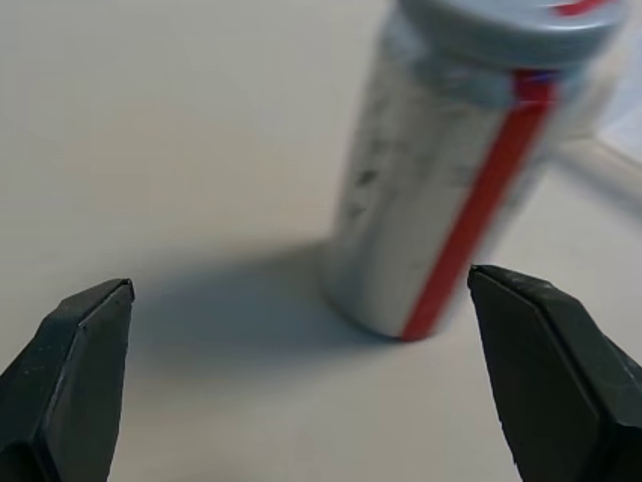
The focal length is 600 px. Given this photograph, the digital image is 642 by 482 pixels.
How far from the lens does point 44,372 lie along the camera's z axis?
0.08 metres

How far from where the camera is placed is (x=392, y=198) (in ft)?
0.52

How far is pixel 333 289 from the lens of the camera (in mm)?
202

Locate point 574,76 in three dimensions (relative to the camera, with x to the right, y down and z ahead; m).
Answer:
(0.053, -0.035, 0.134)

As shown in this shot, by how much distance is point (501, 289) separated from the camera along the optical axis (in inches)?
4.37

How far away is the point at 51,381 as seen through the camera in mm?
80

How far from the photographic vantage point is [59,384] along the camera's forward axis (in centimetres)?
8.0

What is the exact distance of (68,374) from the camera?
0.08 m

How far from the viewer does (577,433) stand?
0.281ft

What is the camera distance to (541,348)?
9.7cm
